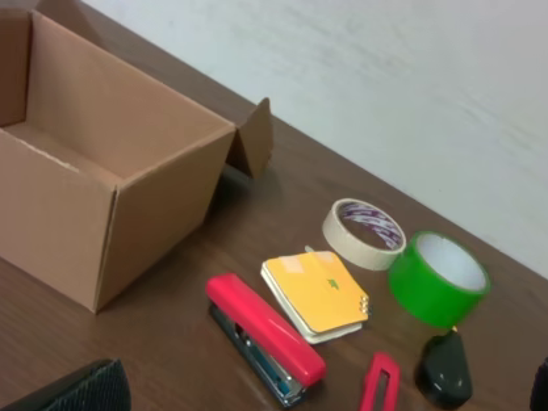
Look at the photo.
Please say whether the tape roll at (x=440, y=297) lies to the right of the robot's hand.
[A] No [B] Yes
B
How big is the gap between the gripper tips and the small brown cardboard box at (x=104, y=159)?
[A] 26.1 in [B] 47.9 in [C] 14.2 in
C
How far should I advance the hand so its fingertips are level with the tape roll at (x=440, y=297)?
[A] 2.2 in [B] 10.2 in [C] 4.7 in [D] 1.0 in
B
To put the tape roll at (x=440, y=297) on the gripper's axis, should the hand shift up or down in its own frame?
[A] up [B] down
B
